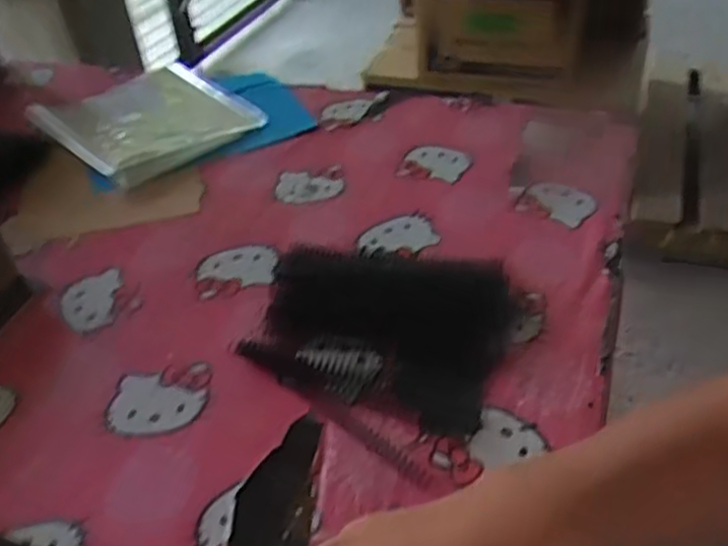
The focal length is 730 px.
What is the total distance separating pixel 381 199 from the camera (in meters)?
0.79

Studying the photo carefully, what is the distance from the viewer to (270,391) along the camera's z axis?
0.59 metres

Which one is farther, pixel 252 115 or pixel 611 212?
pixel 252 115

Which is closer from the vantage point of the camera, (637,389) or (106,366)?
(106,366)

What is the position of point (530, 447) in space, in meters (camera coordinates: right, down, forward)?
(0.121, 0.126, 0.526)

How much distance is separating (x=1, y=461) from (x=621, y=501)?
47.7 cm

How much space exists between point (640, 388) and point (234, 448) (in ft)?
4.39

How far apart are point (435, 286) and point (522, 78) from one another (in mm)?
1444

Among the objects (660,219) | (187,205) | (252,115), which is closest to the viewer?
(187,205)

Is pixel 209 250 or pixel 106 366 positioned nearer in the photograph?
pixel 106 366

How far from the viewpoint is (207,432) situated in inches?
22.45

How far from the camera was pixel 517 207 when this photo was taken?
2.451ft

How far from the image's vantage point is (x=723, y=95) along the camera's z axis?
2.45 meters

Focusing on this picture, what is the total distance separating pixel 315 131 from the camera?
2.968ft

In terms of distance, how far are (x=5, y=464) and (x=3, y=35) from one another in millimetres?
1802

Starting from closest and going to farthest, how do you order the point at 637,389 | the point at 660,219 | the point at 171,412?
1. the point at 171,412
2. the point at 637,389
3. the point at 660,219

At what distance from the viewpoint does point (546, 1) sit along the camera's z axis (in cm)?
170.5

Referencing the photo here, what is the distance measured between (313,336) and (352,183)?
0.838 feet

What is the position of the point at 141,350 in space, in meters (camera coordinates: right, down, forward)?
(-0.194, 0.068, 0.643)

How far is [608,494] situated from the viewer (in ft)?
0.95

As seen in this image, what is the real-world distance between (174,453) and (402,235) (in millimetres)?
307

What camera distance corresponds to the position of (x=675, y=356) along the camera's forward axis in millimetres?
1752

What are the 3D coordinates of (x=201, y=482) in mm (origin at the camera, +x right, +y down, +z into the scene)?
(-118, 152, 535)
